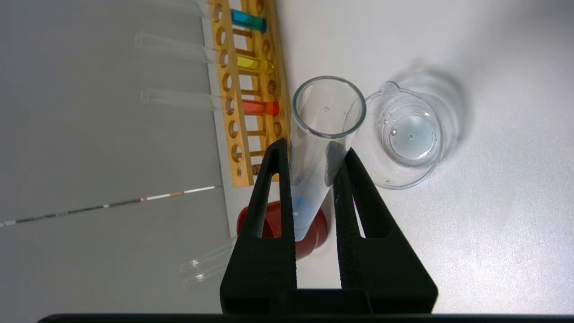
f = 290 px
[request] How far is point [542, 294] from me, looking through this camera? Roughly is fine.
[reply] about 9 inches
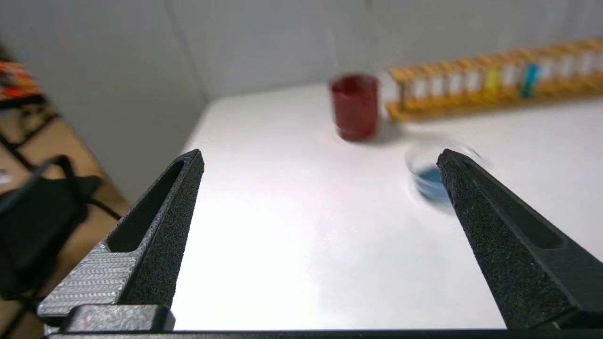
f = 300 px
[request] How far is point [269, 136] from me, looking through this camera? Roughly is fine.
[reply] about 22 inches
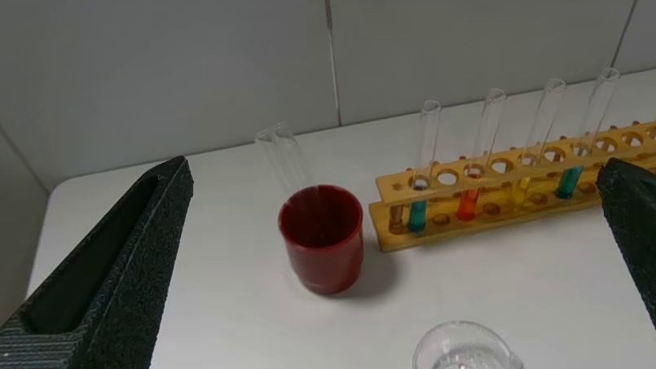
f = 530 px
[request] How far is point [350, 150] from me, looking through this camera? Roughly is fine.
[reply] about 26 inches
